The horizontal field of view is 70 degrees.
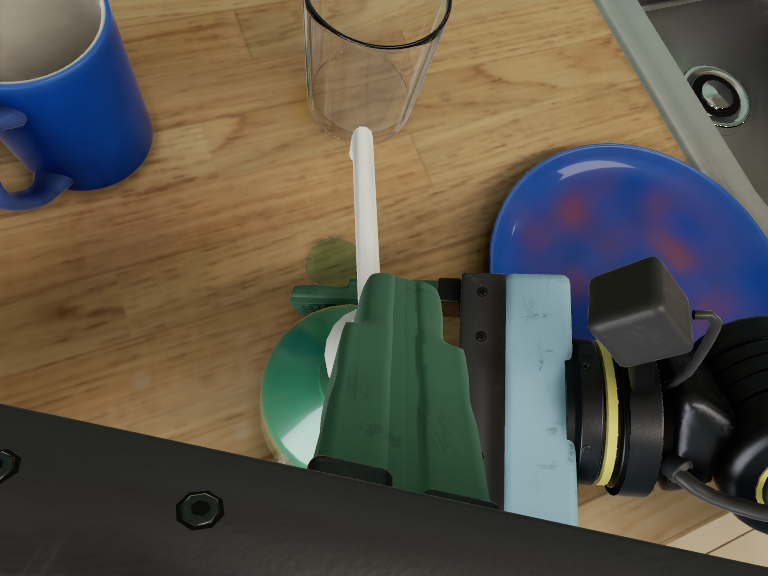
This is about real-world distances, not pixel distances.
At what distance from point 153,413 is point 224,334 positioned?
0.178ft

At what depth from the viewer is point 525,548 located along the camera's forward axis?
0.204 ft

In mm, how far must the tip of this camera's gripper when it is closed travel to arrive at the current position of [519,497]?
108

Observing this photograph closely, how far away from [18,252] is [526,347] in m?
0.28

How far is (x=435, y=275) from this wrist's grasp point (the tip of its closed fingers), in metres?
0.19

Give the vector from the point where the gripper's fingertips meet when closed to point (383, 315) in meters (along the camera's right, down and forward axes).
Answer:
(-0.003, 0.001, -0.026)

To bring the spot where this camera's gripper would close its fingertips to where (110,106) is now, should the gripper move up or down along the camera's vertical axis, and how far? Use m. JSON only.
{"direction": "up", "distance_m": 0.096}

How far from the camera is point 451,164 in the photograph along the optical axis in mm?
367

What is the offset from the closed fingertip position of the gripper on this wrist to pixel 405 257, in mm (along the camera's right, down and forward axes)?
(10, -25, 186)

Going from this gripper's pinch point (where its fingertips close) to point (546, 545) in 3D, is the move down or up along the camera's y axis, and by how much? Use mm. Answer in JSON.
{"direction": "down", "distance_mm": 24}

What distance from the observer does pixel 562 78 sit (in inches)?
16.01

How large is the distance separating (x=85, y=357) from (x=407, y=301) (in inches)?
9.01

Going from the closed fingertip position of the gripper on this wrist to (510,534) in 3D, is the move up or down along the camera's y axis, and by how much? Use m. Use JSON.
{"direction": "down", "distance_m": 0.023}

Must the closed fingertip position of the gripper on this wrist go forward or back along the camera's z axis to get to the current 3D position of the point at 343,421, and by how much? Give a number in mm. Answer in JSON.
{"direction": "back", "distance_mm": 61}

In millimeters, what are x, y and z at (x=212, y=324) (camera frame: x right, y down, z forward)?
(-96, 20, 307)

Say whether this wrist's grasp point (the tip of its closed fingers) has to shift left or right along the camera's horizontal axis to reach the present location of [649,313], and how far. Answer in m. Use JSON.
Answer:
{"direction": "right", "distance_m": 0.074}

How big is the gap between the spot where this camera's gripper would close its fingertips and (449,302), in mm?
111

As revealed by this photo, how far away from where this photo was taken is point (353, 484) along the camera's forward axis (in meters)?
0.06

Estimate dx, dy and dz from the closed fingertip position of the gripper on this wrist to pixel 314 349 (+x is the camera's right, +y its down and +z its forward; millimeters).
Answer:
(-33, 20, 78)

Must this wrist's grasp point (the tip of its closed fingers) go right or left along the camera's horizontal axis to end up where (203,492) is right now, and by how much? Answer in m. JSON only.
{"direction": "left", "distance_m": 0.022}
